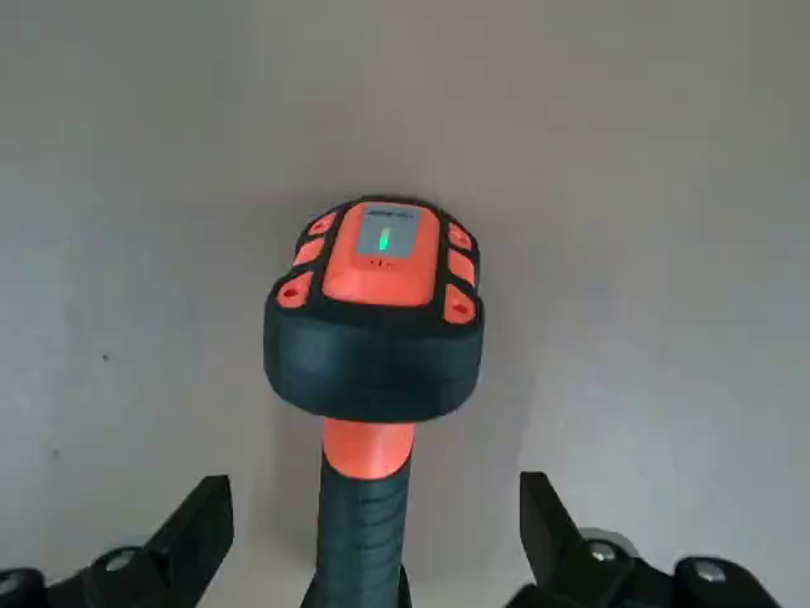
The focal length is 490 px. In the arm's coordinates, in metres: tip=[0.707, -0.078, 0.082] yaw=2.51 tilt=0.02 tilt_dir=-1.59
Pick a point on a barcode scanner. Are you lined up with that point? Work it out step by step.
Barcode scanner: at (381, 318)
Going straight down, the gripper lands at: (379, 477)
Gap right in the picture ~ 0.002 m
Gap up in the picture ~ 0.053 m
Picture right, in the arm's axes = (cos(yaw), sin(yaw)) = (cos(2.51), sin(2.51)) = (-0.807, 0.590)
Picture up, in the arm's axes = (-sin(yaw), cos(yaw)) = (-0.590, -0.807)
Move = gap right * picture right + gap up * picture up = 0.002 * (-0.807, 0.590) + 0.053 * (-0.590, -0.807) = (-0.033, -0.042) m
Target = tip + move = (0.707, -0.078) + (-0.033, -0.042) = (0.674, -0.120) m
Distance to move = sqrt((-0.033)**2 + (-0.042)**2) = 0.053 m
Lined up (within 0.02 m)? 0.053 >= 0.02, so no
